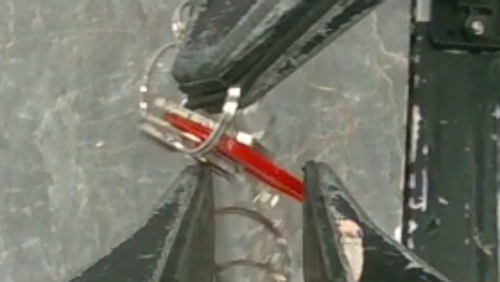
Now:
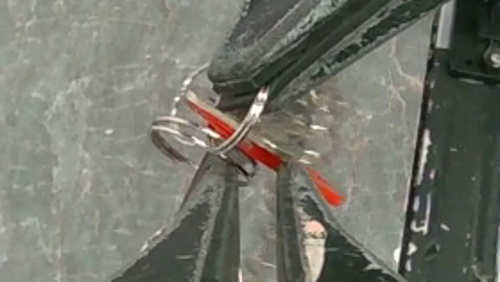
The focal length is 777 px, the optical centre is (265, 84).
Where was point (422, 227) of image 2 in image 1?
[420, 203]
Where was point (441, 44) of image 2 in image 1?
[422, 17]
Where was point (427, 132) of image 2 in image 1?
[416, 107]
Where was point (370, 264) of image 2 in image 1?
on the gripper
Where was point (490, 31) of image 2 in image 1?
out of view
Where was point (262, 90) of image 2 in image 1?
moved
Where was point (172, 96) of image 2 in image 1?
[159, 101]
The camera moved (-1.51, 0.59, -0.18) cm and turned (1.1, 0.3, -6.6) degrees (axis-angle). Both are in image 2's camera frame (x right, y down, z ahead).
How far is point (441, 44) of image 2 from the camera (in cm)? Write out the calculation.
Same point in image 1: (422, 17)
Lens distortion: small
With the camera's turn undone = (422, 17) rotated by (-1.1, -0.3, 6.6) degrees = (423, 50)
Shift in x = 423 - 441 = -18 px
Pixels from centre = 423 - 265 = 158 px
Depth = (focal length * move right - pixels from centre * move ahead) / shift = (777 * (-1.51) - 158 * (-0.18)) / (-18) = (-1173.27 - (-28.44)) / (-18) = -1144.83 / (-18) = 63.6 cm
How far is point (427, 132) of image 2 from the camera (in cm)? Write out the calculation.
Same point in image 1: (416, 107)
Lens distortion: small
With the camera's turn undone = (416, 107) rotated by (-1.1, -0.3, 6.6) degrees = (407, 139)
Shift in x = 407 - 427 = -20 px
Pixels from centre = 407 - 265 = 142 px
Depth = (focal length * move right - pixels from centre * move ahead) / shift = (777 * (-1.51) - 142 * (-0.18)) / (-20) = (-1173.27 - (-25.56)) / (-20) = -1147.71 / (-20) = 57.4 cm
